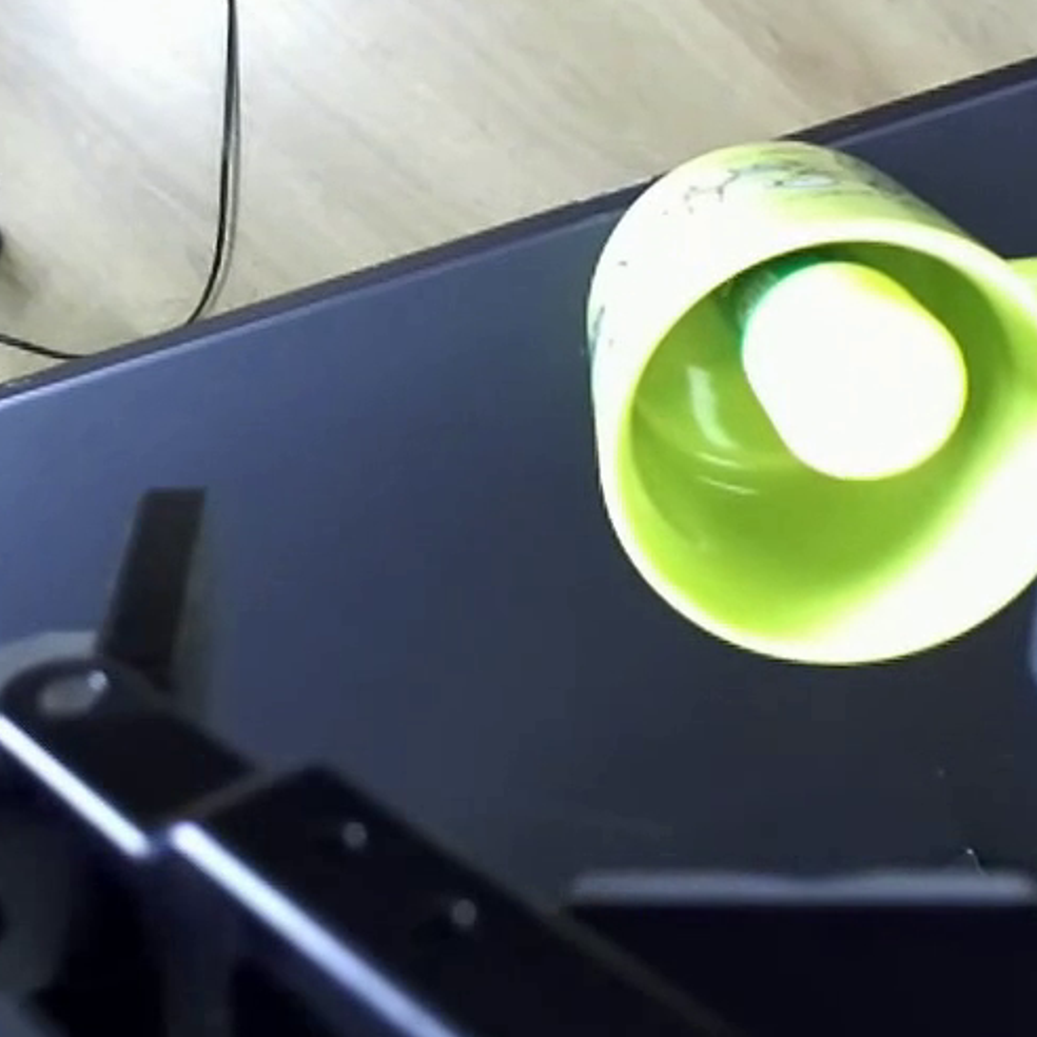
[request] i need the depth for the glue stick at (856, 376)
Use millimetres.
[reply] 248 mm.
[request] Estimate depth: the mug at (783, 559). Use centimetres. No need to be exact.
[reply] 31 cm.
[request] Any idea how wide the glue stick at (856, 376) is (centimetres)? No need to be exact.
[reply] 3 cm.
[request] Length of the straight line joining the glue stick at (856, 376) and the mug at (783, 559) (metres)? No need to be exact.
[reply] 0.07 m.
